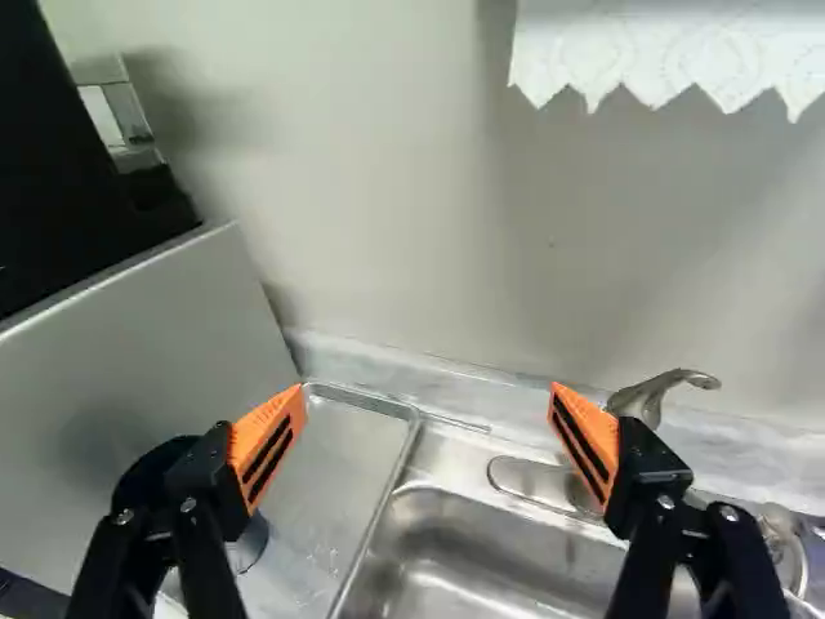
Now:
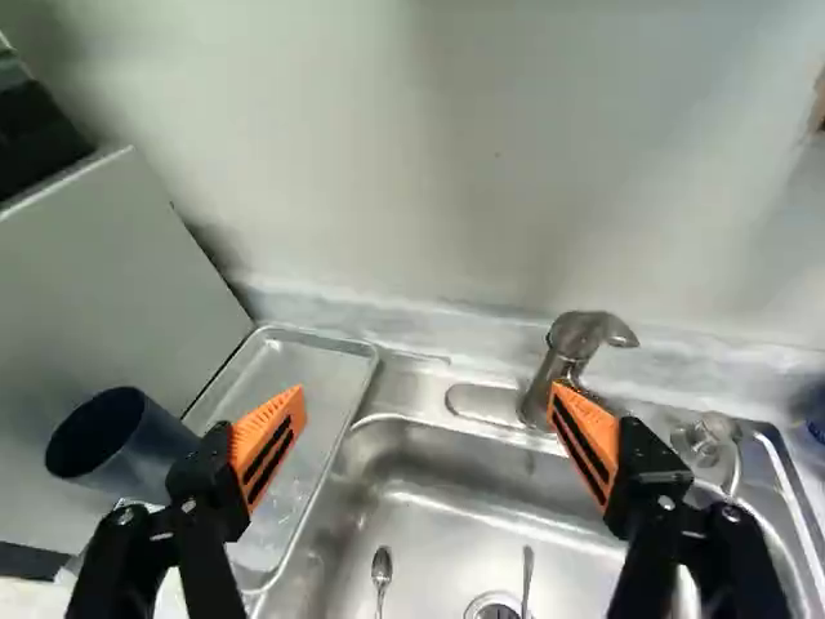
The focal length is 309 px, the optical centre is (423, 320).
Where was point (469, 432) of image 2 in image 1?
[508, 509]
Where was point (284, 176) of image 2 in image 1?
[355, 251]
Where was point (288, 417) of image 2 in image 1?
on the gripper
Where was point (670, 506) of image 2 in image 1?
on the gripper
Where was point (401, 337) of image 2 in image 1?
[443, 403]
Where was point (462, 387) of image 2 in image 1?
[504, 460]
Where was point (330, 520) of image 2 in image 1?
[359, 599]
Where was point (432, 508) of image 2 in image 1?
[463, 597]
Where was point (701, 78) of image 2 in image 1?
[740, 194]
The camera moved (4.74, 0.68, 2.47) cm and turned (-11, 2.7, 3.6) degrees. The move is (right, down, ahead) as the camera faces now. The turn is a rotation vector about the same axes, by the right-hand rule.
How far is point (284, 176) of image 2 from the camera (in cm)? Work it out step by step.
Same point in image 1: (355, 251)
Lens distortion: small
Without the rotation = (355, 251) rotated by (11, -2.7, -3.6) degrees = (328, 189)
Shift in x = 328 - 284 = 44 px
Pixels from centre = 328 - 423 = -95 px
Depth = (focal length · move right - pixels from centre · move ahead) / shift = (309 · 4.74 - (-95) · 2.47) / 44 = (1464.66 - (-234.65)) / 44 = 1699.31 / 44 = 38.6 cm
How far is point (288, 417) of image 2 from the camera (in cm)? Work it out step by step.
Same point in image 1: it moves with the camera, so can't triangulate
Depth ≈ 16.0 cm
